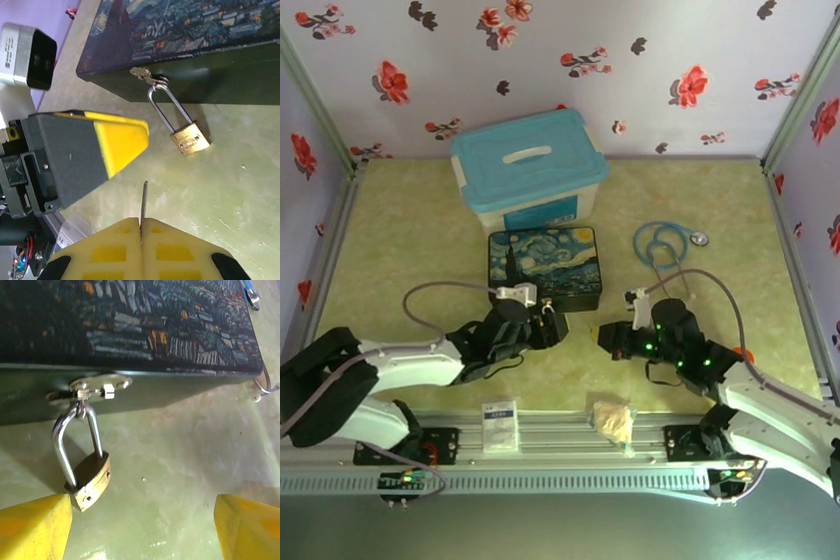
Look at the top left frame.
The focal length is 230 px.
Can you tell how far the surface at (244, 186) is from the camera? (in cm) 18.0 cm.
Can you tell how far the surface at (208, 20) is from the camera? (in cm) 14.0 cm.
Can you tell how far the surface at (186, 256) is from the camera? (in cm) 6.9 cm.
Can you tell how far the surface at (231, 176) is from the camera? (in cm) 19.0 cm.
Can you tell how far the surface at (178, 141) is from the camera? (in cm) 21.5 cm.
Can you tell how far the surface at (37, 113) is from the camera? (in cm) 13.2 cm.
